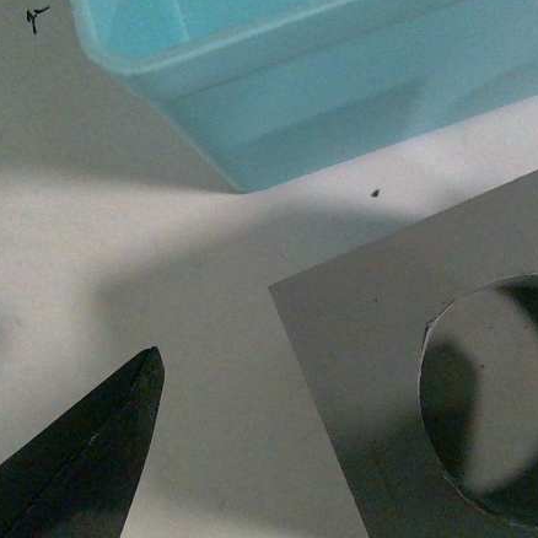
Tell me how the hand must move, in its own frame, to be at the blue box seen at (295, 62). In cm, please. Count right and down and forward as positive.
-1.2, -5.0, 4.8

